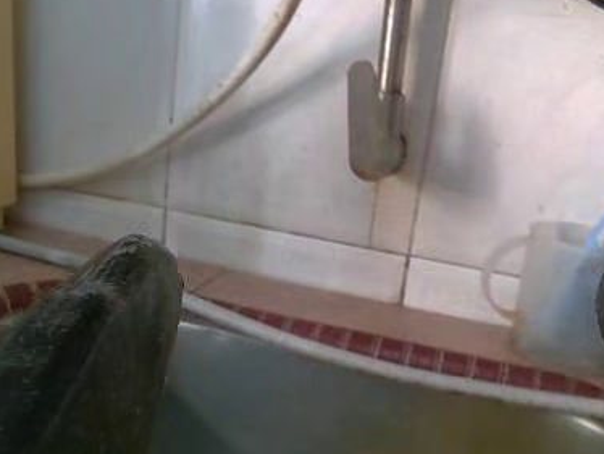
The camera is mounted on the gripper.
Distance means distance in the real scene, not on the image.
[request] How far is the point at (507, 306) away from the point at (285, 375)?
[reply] 155 mm.
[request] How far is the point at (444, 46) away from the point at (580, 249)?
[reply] 155 mm.
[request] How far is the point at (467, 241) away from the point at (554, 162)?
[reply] 76 mm.
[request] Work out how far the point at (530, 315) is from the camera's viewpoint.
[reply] 377 mm.
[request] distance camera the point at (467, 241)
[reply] 434 mm.
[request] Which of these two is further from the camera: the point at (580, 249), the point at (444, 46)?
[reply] The point at (444, 46).
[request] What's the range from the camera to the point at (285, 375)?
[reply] 393 mm.
